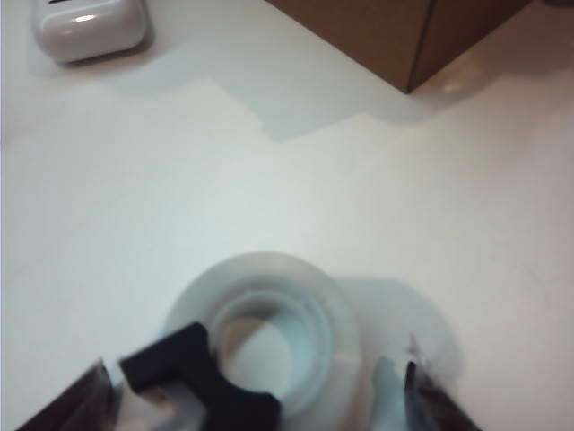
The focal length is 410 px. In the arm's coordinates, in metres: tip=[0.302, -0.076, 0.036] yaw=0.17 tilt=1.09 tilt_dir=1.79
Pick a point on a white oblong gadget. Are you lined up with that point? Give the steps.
White oblong gadget: at (74, 30)
Spot straight below the gripper: (257, 384)
Offset right in the image ≈ -0.076 m
Offset up in the image ≈ 0.122 m
Image right, in the arm's axes = (cos(yaw), sin(yaw)) = (cos(0.17), sin(0.17)) = (0.986, 0.169)
Image up, in the arm's axes = (-sin(yaw), cos(yaw)) = (-0.169, 0.986)
Move = offset right × image right + offset up × image up = -0.076 × (0.986, 0.169) + 0.122 × (-0.169, 0.986) = (-0.096, 0.107) m
Target = tip + move = (0.302, -0.076) + (-0.096, 0.107) = (0.206, 0.031) m
Distance to move = √((-0.096)² + 0.107²) = 0.144 m
Lined up (within 0.02 m)? 0.144 ≥ 0.02, so no
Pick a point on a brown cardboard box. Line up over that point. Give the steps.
Brown cardboard box: at (404, 39)
Spot straight below the gripper: (257, 384)
Offset right in the image ≈ 0.046 m
Offset up in the image ≈ 0.110 m
Image right, in the arm's axes = (cos(yaw), sin(yaw)) = (cos(0.17), sin(0.17)) = (0.986, 0.169)
Image up, in the arm's axes = (-sin(yaw), cos(yaw)) = (-0.169, 0.986)
Move = offset right × image right + offset up × image up = 0.046 × (0.986, 0.169) + 0.110 × (-0.169, 0.986) = (0.027, 0.116) m
Target = tip + move = (0.302, -0.076) + (0.027, 0.116) = (0.329, 0.040) m
Distance to move = √(0.027² + 0.116²) = 0.119 m
Lined up already (within 0.02 m)? 0.119 ≥ 0.02, so no
